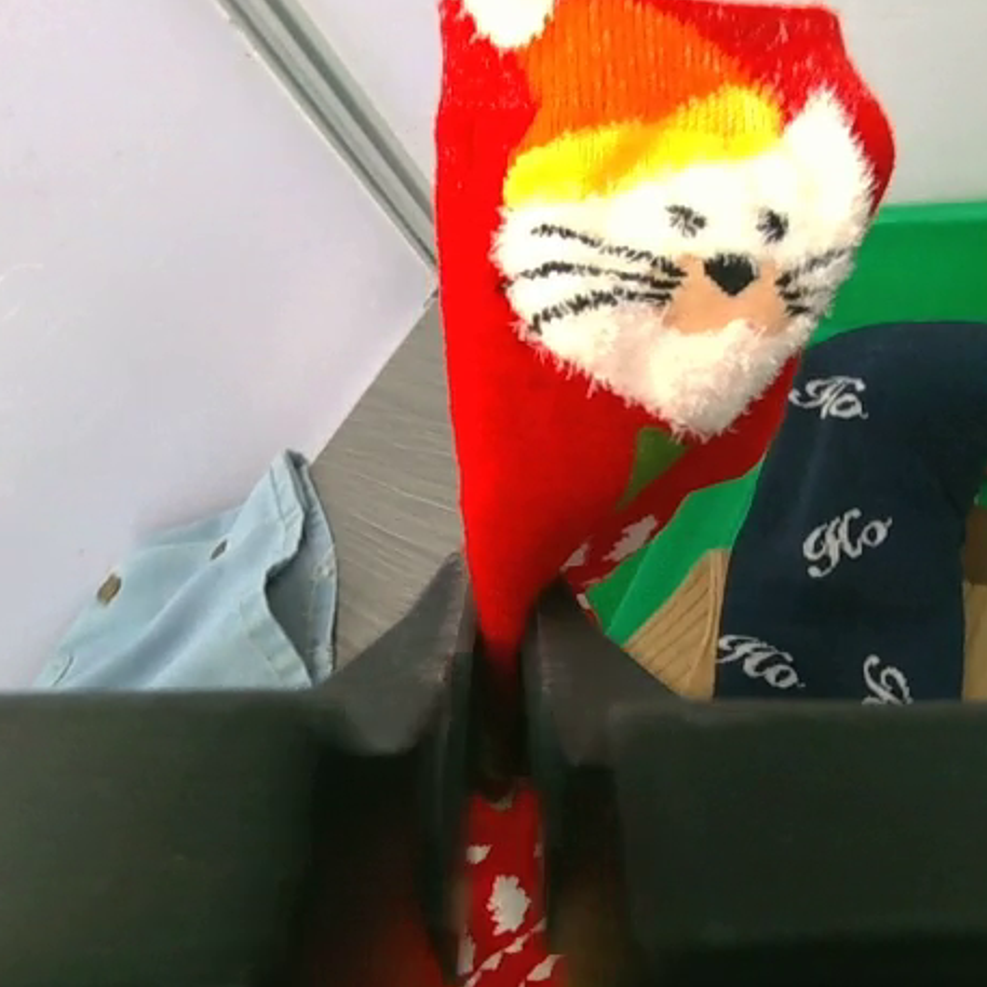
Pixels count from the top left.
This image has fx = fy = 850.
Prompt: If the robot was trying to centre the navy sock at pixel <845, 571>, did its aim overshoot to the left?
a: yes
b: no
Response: a

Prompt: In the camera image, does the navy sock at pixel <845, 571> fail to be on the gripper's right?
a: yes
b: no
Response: b

